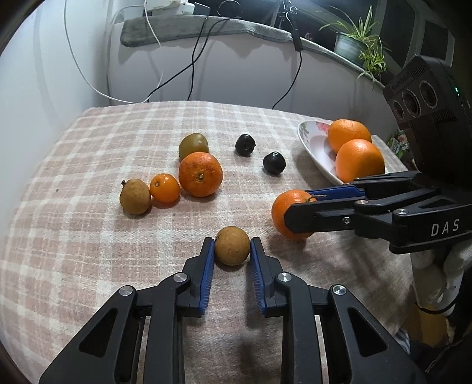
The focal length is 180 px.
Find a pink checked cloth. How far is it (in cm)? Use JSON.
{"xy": [87, 265], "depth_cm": 9.5}
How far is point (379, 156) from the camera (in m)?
0.150
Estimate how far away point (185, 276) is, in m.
0.079
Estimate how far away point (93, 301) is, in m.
0.080
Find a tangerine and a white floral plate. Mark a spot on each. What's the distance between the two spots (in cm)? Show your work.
Tangerine: at (200, 172), depth ≈ 14.3 cm
White floral plate: at (312, 132), depth ≈ 24.8 cm
Difference in the image plane ≈ 16.8 cm
Depth difference = 24.8 - 14.3 = 10.5 cm
Straight-line distance = sqrt(difference in the image plane^2 + depth difference^2) = sqrt(16.8^2 + 10.5^2) = 19.8 cm
